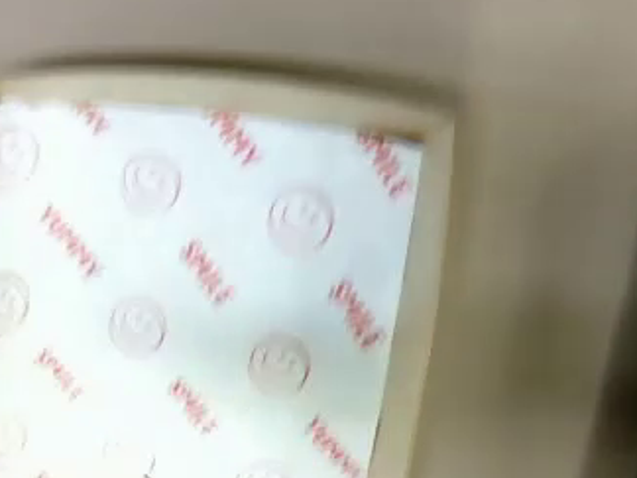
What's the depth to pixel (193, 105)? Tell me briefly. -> About 18.7 cm from the camera.
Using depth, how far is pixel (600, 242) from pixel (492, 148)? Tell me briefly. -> That's roughly 4.0 cm.
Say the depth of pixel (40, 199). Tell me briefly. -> Maybe 20.2 cm.
